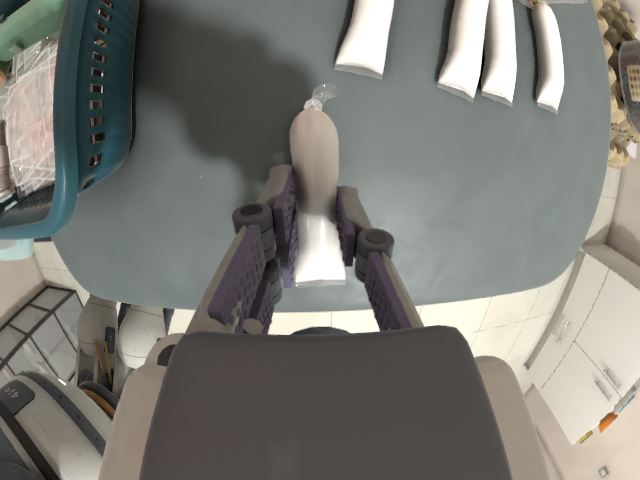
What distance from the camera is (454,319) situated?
1.10m

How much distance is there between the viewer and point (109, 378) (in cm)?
36.1

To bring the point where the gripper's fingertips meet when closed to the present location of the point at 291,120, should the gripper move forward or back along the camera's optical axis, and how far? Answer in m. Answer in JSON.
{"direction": "forward", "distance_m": 0.033}

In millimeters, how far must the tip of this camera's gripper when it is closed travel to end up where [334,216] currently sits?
11

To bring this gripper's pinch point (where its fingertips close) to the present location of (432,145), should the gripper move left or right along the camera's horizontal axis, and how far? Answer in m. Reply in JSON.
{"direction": "right", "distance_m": 0.088}

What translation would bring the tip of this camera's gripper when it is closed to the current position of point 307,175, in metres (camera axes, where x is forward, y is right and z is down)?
(-0.006, -0.004, -0.020)

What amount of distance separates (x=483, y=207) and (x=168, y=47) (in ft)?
0.96

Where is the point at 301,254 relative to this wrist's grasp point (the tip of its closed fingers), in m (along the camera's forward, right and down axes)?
(0.013, -0.008, 0.020)

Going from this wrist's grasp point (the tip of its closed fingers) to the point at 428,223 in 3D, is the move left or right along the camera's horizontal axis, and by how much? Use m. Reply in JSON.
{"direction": "right", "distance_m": 0.091}

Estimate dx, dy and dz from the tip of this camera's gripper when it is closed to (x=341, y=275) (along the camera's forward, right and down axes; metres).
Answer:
(0.031, 0.016, 0.035)

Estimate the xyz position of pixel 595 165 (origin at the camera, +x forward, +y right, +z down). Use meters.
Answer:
(0.172, 0.336, -0.091)

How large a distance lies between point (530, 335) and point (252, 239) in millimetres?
1945

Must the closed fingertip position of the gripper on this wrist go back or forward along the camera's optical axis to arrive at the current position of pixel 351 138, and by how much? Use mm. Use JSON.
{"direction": "forward", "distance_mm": 39}

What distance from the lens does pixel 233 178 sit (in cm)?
18.0

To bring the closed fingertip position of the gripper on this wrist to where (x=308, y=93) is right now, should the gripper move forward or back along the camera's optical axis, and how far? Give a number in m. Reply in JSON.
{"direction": "forward", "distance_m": 0.026}

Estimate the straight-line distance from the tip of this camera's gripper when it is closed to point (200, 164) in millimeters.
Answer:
108

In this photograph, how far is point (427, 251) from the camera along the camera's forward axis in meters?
0.21

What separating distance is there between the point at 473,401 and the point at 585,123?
1.143ft

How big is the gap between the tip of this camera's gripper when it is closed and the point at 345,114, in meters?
0.09

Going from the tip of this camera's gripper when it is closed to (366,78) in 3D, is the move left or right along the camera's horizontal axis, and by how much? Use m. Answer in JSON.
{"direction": "right", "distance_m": 0.035}
